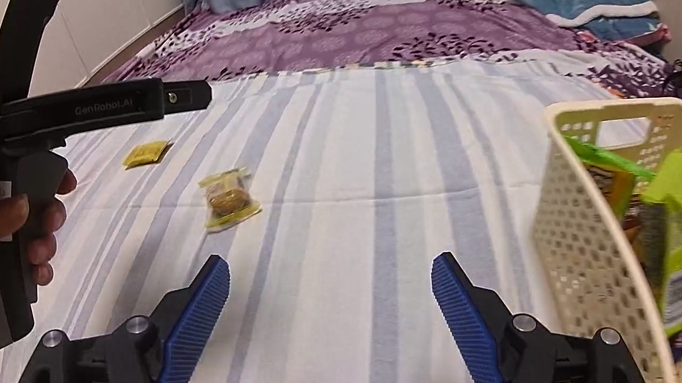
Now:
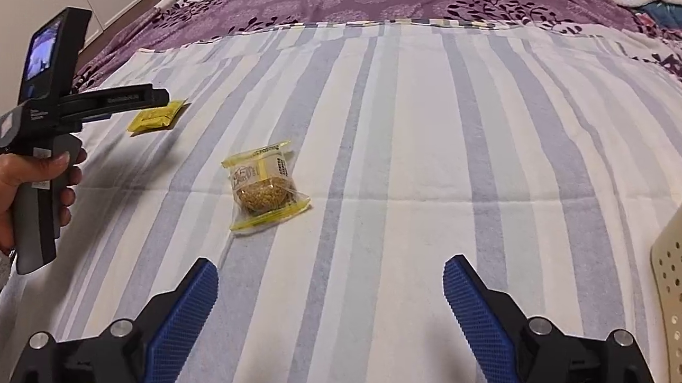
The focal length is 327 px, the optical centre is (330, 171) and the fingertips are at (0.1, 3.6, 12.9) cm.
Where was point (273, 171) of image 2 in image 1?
[234, 185]
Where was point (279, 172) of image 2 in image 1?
[238, 185]
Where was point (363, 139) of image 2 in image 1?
[300, 163]
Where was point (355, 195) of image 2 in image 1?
[291, 200]
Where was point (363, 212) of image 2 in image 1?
[296, 212]
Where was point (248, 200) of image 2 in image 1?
[217, 206]
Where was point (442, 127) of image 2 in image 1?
[359, 150]
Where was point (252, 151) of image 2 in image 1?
[220, 174]
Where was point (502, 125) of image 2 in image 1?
[407, 144]
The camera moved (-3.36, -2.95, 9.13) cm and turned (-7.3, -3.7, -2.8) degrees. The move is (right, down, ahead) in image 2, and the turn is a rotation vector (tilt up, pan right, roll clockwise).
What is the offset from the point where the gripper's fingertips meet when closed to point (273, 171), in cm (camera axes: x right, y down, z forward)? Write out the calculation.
Same point in image 1: (234, 185)
Lens distortion: small
With the camera's turn undone = (234, 185) rotated by (7.3, 3.7, 2.8) degrees = (257, 139)
Shift in y = 139 − 171 = -32 px
Pixels from centre = 139 − 171 = -32 px
Depth = (focal length × move down − pixels from centre × move ahead) / shift = (327 × (-2.95) − (-32) × 9.13) / (-32) = (-964.65 − (-292.16)) / (-32) = -672.49 / (-32) = 21.0 cm
Right of the camera = (x − centre x) × depth / focal length = (273 − 330) × 21.0 / 327 = -3.7 cm
Down from the camera = (y − centre y) × depth / focal length = (171 − 171) × 21.0 / 327 = 0.0 cm
Offset = (right, down, depth) − fingertips = (-3.7, 0.0, 21.0) − (0.1, 3.6, 12.9) = (-3.8, -3.6, 8.1) cm
If I closed now, would that point be between the fingertips? no
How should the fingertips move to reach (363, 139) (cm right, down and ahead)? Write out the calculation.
Same point in image 1: (300, 163)
Lens distortion: small
With the camera's turn undone = (300, 163) rotated by (7.3, 3.7, 2.8) degrees = (322, 120)
Shift in x = 322 − 363 = -41 px
Pixels from centre = 322 − 330 = -8 px
Depth = (focal length × move right − pixels from centre × move ahead) / shift = (327 × (-3.36) − (-8) × 9.13) / (-41) = (-1098.72 − (-73.04)) / (-41) = -1025.68 / (-41) = 25.0 cm
Right of the camera = (x − centre x) × depth / focal length = (363 − 330) × 25.0 / 327 = 2.5 cm
Down from the camera = (y − centre y) × depth / focal length = (139 − 171) × 25.0 / 327 = -2.4 cm
Offset = (right, down, depth) − fingertips = (2.5, -2.4, 25.0) − (0.1, 3.6, 12.9) = (2.4, -6.0, 12.1) cm
If I closed now, would that point be between the fingertips? no
